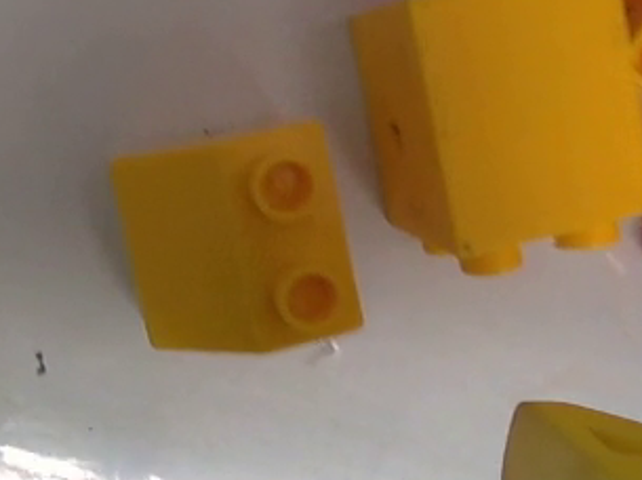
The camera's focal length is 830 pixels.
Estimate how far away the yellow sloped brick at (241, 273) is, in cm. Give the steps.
True span: about 3.2 cm
Edge pixels: (214, 136), (258, 353)
Span in the image = sqrt((258 - 214)^2 + (353 - 136)^2) = 221 px
Distance = focal length * true span / span in the image = 830 * 3.2 / 221 = 12.0 cm
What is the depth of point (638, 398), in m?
0.156
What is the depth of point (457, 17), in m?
0.117
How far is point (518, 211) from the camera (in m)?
0.119
